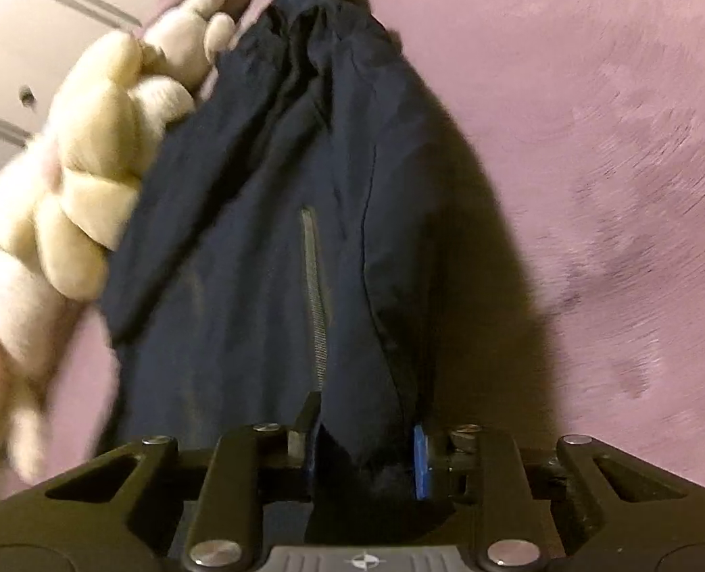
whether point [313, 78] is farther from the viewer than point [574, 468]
yes

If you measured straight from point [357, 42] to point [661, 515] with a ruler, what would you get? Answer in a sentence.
Between point [357, 42] and point [661, 515], the distance is 13.0 in.

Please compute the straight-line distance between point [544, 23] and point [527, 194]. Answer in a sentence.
As the crow flies, point [544, 23] to point [527, 194] is 4.0 in.

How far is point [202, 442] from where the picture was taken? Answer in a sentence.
From the lens, point [202, 442] is about 12.4 in away.

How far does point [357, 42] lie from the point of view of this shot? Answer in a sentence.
In this image, the depth of point [357, 42] is roughly 12.5 in.

